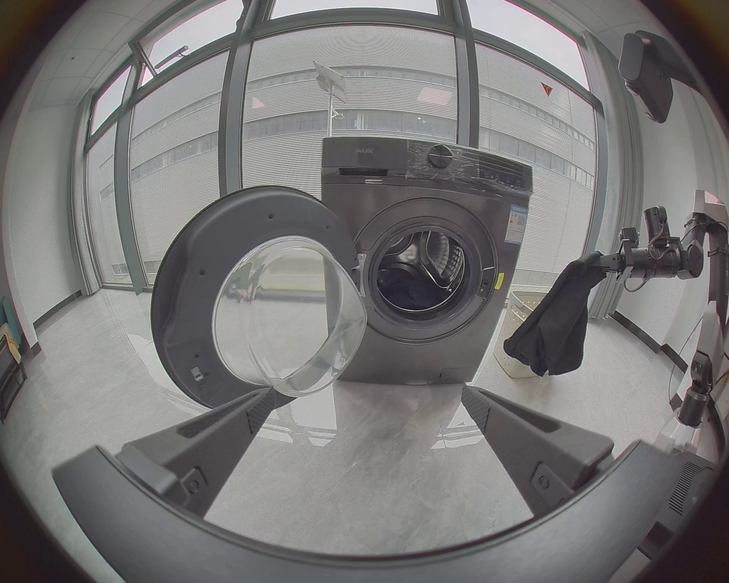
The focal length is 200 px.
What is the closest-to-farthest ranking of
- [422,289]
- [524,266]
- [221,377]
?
[221,377]
[422,289]
[524,266]

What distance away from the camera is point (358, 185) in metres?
0.450

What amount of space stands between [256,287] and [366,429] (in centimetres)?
57.4

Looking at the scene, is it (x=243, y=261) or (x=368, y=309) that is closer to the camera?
(x=243, y=261)

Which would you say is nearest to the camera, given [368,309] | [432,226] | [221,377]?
[221,377]

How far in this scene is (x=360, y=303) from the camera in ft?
1.319

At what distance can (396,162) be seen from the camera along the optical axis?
1.361ft

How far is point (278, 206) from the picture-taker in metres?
0.273

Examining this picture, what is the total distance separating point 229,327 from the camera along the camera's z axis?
0.257 metres

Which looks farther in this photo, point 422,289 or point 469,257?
point 422,289

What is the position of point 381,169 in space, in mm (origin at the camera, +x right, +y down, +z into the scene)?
(40, -288, 423)

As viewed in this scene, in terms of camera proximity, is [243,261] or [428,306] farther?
[428,306]

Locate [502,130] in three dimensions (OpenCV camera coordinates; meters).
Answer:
(0.881, -1.016, 0.867)

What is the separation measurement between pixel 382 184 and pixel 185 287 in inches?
17.55

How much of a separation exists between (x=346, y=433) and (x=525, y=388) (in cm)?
78.8

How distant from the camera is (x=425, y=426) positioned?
57.7 cm

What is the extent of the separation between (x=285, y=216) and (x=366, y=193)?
24.6cm

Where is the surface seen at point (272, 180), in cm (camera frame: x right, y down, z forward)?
(-58.5, -69.9, 109.0)

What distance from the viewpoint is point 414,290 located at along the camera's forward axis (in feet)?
2.393

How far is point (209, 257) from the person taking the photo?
8.39 inches

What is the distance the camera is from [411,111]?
3.072 feet

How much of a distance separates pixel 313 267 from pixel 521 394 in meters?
0.960

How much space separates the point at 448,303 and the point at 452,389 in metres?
0.375
